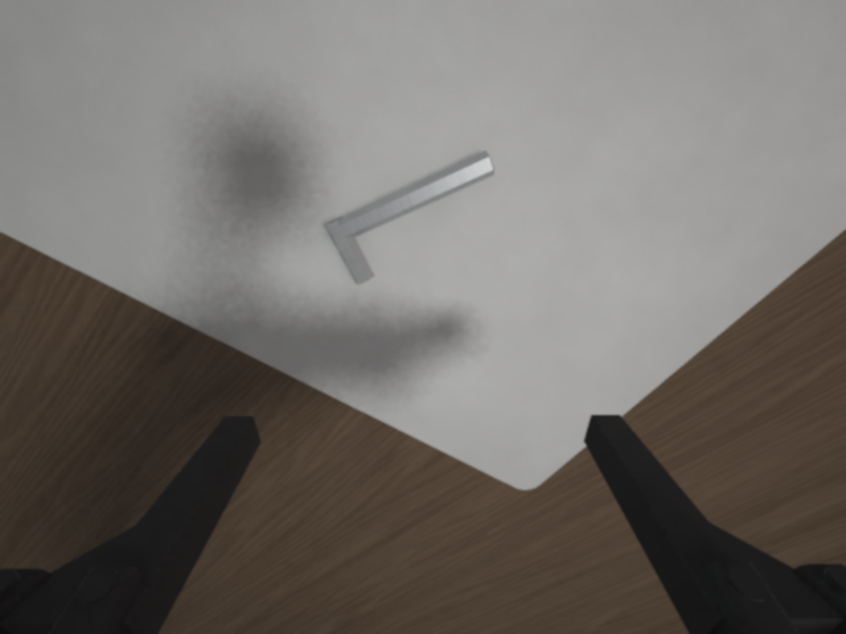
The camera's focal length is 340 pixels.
### What is the projected distance from the fingertips to the hex key located at 401,208 along the approach direction (inches)?
3.2 inches

### fingertips to point 423,374, forward component along the gripper's axis only (inches)?
3.5 inches

### If the hand keeps moving straight where it points, how far until the fingertips are level with point 709,173 (inches)?
3.5 inches

### How should the TCP move vertically in its camera image, up or down, to point straight at point 709,173?
Up

